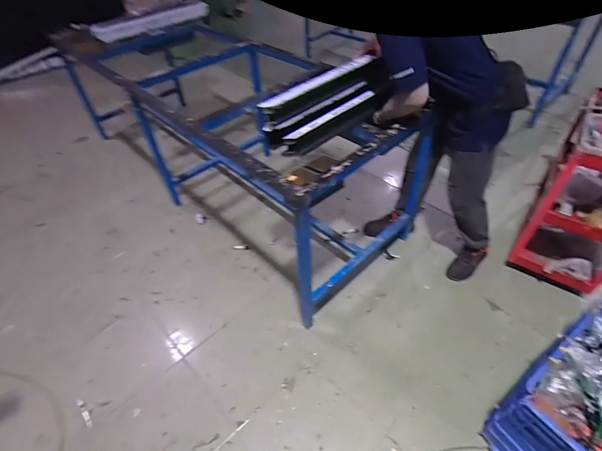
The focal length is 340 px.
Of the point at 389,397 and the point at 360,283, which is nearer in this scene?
the point at 389,397

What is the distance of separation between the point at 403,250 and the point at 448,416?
0.831 meters

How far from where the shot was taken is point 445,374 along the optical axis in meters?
1.400

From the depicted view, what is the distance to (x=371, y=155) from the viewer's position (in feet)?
3.955

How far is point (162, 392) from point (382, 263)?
3.975 feet

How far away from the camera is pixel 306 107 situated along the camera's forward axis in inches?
47.29

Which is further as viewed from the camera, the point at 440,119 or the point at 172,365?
the point at 172,365

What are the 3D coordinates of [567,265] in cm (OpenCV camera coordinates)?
(122.0, 18.4, 156.8)

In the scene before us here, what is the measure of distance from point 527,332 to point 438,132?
37.66 inches

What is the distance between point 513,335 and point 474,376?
28.3cm

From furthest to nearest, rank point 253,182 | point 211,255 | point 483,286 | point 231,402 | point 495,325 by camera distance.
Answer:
1. point 253,182
2. point 211,255
3. point 483,286
4. point 495,325
5. point 231,402

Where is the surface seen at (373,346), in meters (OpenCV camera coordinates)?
(0.322, 0.535, 1.513)

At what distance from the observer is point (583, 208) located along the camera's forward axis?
163.3 centimetres

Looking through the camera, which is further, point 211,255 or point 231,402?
point 211,255

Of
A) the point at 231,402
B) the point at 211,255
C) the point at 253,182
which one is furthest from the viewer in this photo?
the point at 253,182

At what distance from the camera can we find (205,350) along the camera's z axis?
1602 mm

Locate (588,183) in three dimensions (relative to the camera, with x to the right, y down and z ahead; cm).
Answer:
(133.5, -19.6, 158.6)

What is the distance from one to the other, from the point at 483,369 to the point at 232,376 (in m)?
1.048

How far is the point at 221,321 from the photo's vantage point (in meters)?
1.710

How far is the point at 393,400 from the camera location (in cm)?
134.1

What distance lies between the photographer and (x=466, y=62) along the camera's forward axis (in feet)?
3.843

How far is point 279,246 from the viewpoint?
204.6 centimetres

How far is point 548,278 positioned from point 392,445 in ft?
3.608
